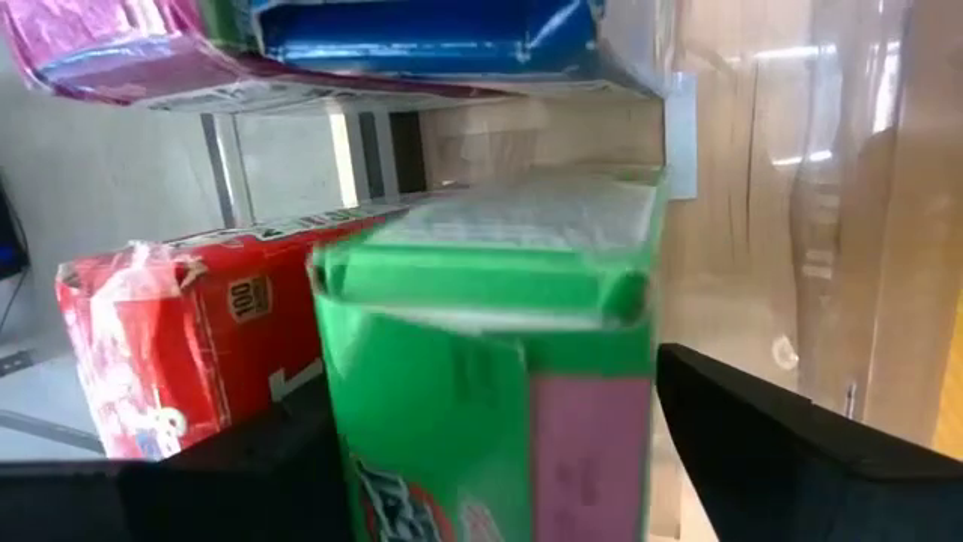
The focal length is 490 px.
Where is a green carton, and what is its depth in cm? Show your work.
Pixel: (497, 375)
Endpoints: (324, 353), (655, 353)
Apparent size = 655 - 324 = 331 px
Real size ≈ 3.8 cm
Distance from the camera = focal length × real size / apparent size = 490 × 3.8 / 331 = 5.6 cm
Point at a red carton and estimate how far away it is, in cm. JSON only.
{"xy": [166, 347], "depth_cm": 6.8}
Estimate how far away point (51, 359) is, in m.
2.014
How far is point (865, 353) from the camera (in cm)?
14.7
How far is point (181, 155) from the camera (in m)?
1.415
